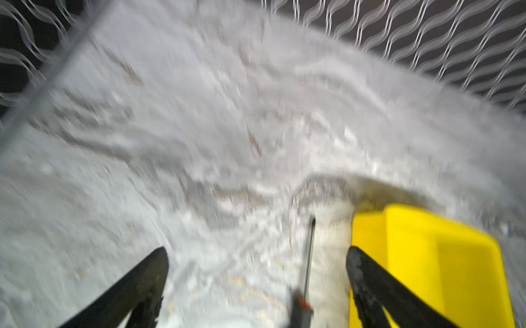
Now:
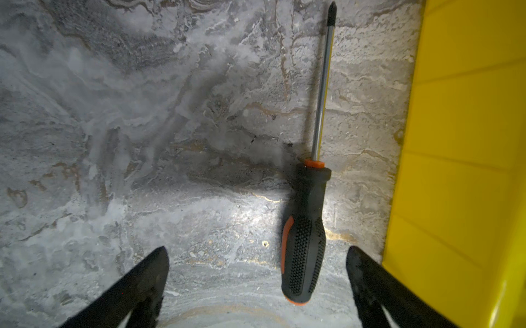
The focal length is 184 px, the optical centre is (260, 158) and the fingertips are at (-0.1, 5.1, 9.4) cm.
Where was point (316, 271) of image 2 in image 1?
out of view
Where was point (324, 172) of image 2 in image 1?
[310, 311]
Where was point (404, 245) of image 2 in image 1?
out of view
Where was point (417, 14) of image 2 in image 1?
[349, 225]
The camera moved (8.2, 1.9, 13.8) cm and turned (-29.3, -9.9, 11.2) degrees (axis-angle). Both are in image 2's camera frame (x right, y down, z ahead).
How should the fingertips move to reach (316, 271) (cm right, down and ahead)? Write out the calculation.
In image 1: out of view, so can't triangulate
Estimated depth ~ 12.8 cm
Right of the camera ~ 3.9 cm
Down from the camera ~ 7.4 cm
Offset = (right, down, depth) - fingertips = (3.9, 7.4, 12.8) - (-0.1, 5.1, 9.4) = (4.0, 2.3, 3.4) cm
Would the fingertips close on that exact spot? no
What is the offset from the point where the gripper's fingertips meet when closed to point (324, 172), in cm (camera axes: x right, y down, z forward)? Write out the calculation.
In image 1: (310, 311)
Lens distortion: small
Corrected for the turn = (310, 311) rotated by (29.3, 9.9, -11.2) degrees = (348, 185)
Parallax in x = 348 - 324 = 24 px
Pixels from centre = 348 - 260 = 88 px
Depth = (focal length * move right - pixels from centre * move ahead) / parallax = (184 * 8.2 - 88 * 13.8) / 24 = (1508.8 - 1214.4) / 24 = 294.4 / 24 = 12.3 cm
Right of the camera = (x - centre x) * depth / focal length = (324 - 260) * 12.3 / 184 = 4.3 cm
Down from the camera = (y - centre y) * depth / focal length = (172 - 158) * 12.3 / 184 = 0.9 cm
Offset = (right, down, depth) - fingertips = (4.3, 0.9, 12.3) - (-0.1, 5.1, 9.4) = (4.4, -4.2, 2.9) cm
Would the fingertips close on that exact spot? no
